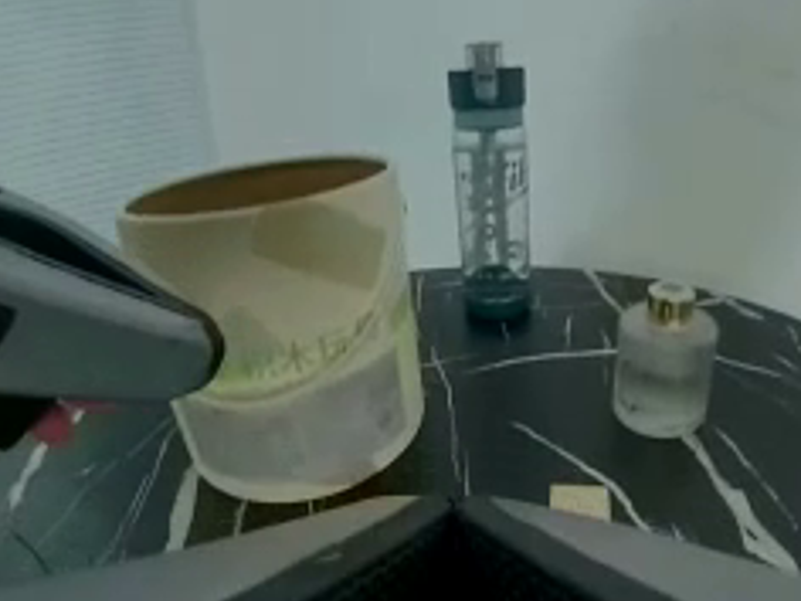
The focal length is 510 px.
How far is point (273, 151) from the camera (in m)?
1.088
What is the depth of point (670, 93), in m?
0.582
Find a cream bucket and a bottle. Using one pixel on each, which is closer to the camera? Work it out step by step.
Cream bucket: pixel (290, 252), depth ≈ 24.1 cm
Bottle: pixel (666, 344), depth ≈ 30.8 cm
Comparison: 24.1 < 30.8
Answer: cream bucket
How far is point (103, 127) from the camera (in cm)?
101.1
